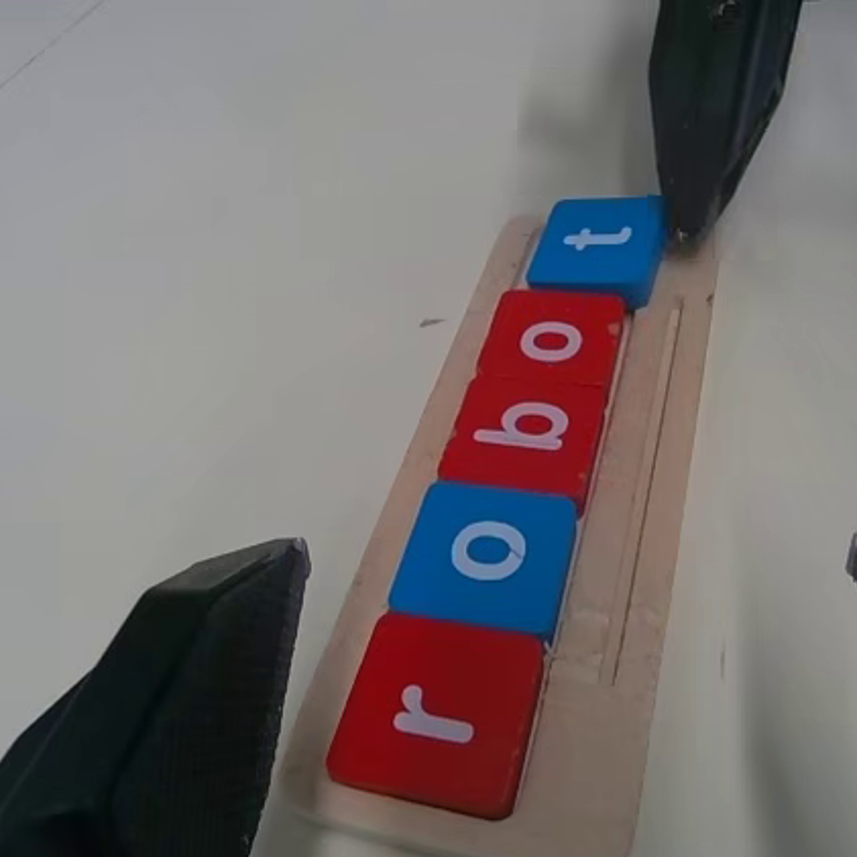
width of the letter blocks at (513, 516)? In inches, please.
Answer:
~1.1 inches.
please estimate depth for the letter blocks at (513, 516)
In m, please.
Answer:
~0.139 meters.
